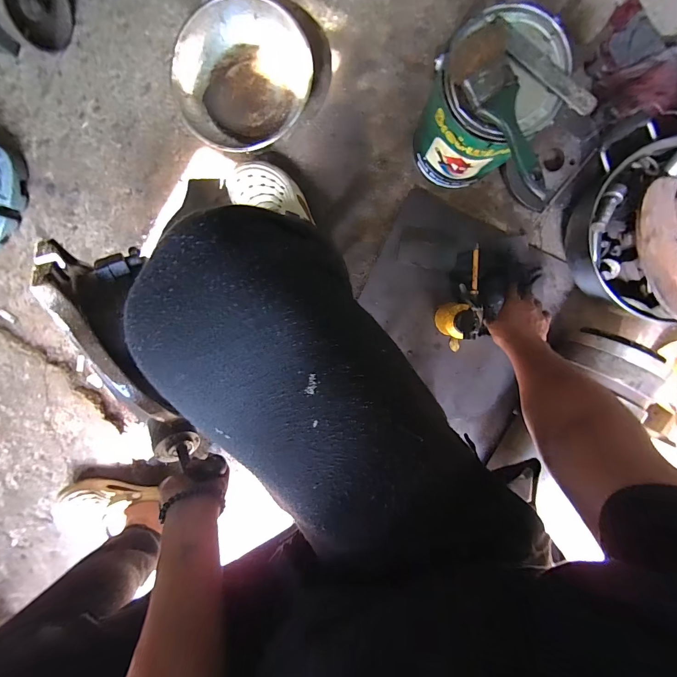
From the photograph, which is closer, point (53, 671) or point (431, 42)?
point (53, 671)

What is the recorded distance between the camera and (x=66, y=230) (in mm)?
670

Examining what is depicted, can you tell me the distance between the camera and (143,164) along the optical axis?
0.649 metres

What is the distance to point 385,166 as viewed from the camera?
24.52 inches

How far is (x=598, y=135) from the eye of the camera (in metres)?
0.571

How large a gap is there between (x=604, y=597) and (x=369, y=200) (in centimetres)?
61.7

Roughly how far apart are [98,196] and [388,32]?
0.663 m

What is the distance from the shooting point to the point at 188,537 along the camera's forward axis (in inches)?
14.37

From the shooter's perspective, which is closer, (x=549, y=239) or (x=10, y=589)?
(x=549, y=239)

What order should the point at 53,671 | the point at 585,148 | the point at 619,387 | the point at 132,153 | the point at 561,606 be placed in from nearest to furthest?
the point at 561,606
the point at 53,671
the point at 619,387
the point at 585,148
the point at 132,153

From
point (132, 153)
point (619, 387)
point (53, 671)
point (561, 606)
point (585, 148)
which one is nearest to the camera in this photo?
point (561, 606)

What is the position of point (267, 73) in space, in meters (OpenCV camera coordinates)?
(-0.138, -0.519, 0.617)

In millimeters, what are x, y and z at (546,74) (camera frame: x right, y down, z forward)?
(268, -340, 403)

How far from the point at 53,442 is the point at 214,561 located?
2.001 feet

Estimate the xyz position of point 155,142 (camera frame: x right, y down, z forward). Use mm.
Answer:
(-365, -394, 637)

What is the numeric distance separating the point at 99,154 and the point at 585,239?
93.3 centimetres

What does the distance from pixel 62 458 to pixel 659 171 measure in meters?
1.301

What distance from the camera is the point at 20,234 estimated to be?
681mm

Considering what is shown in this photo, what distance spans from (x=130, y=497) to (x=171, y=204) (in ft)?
1.967

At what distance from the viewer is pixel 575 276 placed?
1.979ft

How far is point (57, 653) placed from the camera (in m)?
0.314

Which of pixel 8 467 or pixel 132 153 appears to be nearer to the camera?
pixel 132 153

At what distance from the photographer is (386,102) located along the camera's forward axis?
61.3 cm
